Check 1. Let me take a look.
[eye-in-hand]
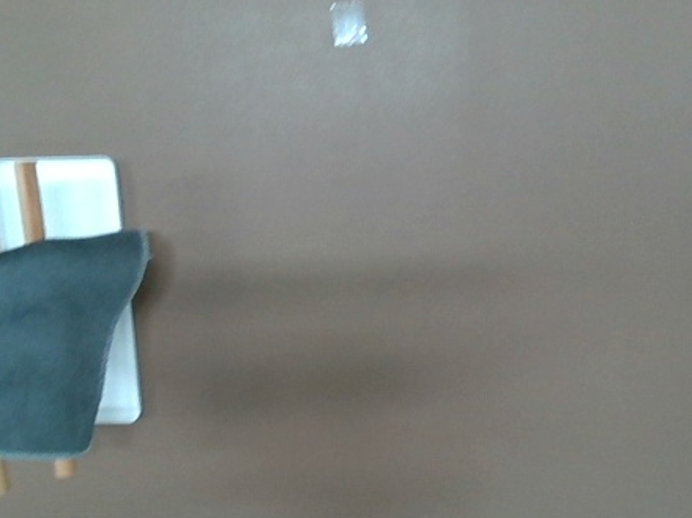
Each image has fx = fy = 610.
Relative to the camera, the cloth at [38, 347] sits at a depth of 41.9 centimetres.
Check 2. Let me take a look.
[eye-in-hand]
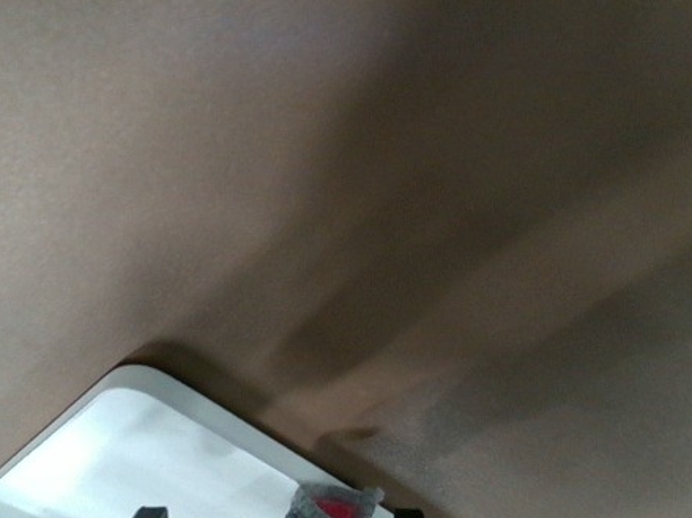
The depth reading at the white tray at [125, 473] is 18.2 centimetres.
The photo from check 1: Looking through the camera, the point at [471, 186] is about 52.4 centimetres away.
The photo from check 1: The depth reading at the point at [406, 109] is 51.2 centimetres.
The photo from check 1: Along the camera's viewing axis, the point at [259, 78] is 50.4 centimetres out.
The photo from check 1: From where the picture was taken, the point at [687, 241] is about 53.8 centimetres away.
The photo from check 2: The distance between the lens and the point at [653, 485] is 17.5 centimetres.
